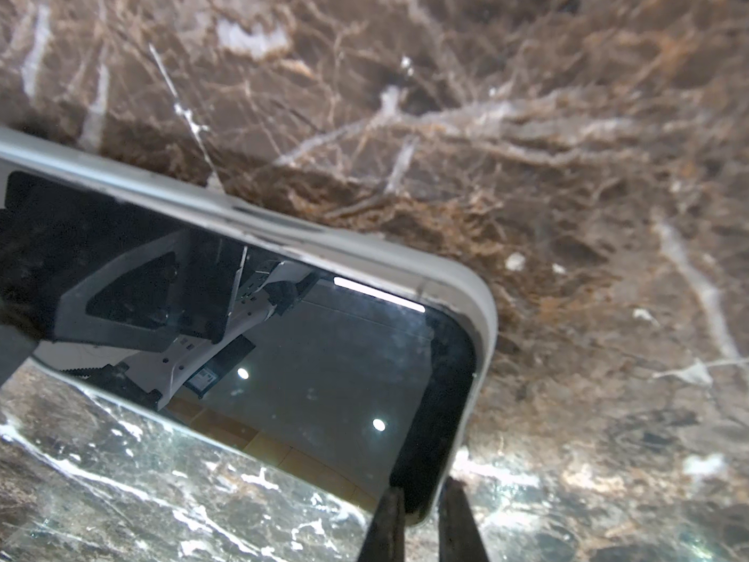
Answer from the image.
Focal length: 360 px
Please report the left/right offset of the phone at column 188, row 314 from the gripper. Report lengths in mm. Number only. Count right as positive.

-58

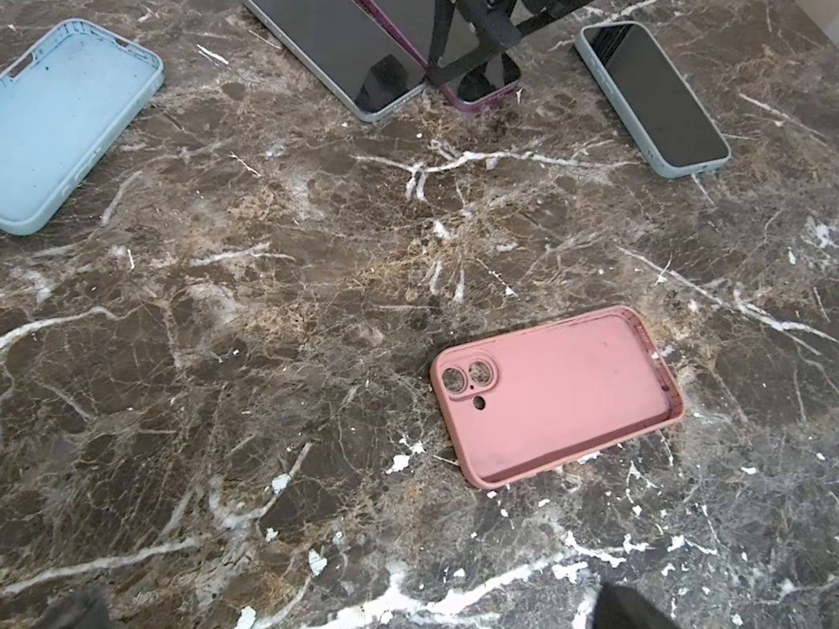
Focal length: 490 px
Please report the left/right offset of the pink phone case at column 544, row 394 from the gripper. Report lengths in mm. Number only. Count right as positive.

116

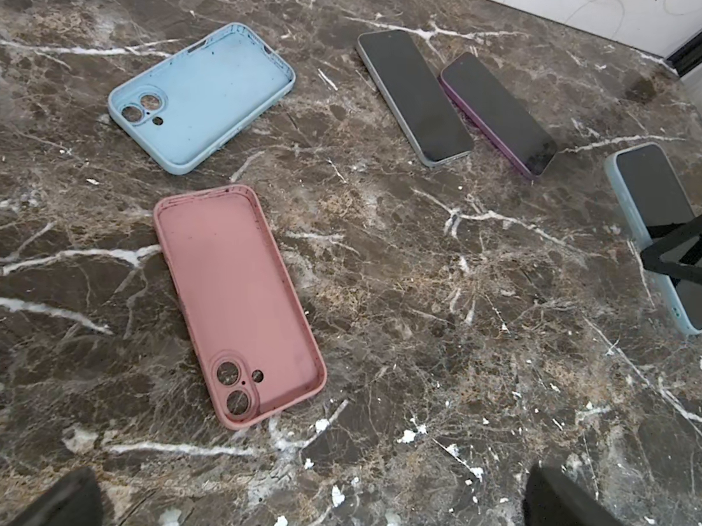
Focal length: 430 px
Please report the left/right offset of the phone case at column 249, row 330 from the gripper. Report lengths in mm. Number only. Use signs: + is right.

-40

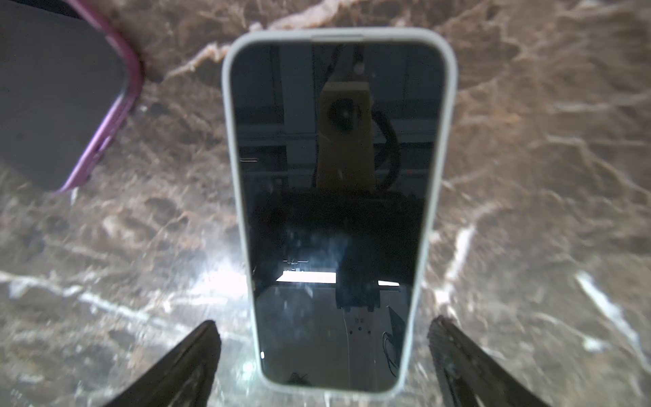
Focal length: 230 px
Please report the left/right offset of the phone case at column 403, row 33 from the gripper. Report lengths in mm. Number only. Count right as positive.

24

